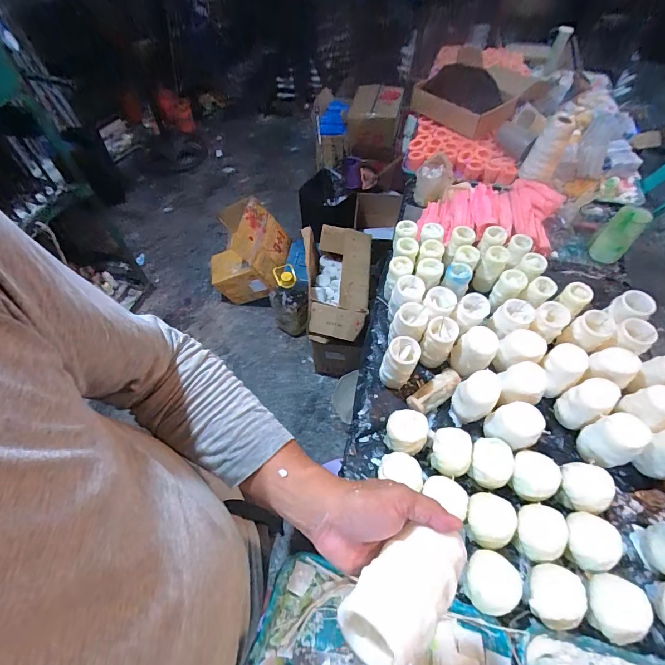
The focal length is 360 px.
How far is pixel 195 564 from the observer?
0.263 m

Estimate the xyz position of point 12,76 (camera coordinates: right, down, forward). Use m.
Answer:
(-0.916, -0.734, 1.044)

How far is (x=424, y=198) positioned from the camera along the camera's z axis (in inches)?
41.67

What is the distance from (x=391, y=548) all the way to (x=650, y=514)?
56.7 cm

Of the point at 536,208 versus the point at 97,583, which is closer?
the point at 97,583

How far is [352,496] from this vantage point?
0.322 metres

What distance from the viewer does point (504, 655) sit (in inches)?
19.72

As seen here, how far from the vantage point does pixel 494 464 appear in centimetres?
60.3

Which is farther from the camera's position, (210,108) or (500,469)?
(210,108)

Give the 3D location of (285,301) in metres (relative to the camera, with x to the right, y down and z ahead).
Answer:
(-0.188, -0.127, 1.475)

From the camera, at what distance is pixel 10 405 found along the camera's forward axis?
0.176 m

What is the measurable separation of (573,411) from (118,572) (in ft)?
2.295

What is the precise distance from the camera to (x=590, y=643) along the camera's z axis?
50.9 cm

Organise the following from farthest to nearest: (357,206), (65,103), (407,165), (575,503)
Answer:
(65,103)
(357,206)
(407,165)
(575,503)

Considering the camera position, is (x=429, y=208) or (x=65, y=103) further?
(x=65, y=103)

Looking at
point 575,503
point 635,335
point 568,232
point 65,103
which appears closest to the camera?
point 575,503

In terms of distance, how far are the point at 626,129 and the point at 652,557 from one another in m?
1.292

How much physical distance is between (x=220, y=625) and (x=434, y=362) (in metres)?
0.575

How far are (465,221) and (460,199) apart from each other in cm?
8.6

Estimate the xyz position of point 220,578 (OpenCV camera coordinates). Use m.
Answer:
(-0.087, 0.192, 0.284)

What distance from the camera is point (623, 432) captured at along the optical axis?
0.584 metres

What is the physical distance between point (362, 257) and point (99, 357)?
109.0 centimetres

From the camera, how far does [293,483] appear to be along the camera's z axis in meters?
0.340
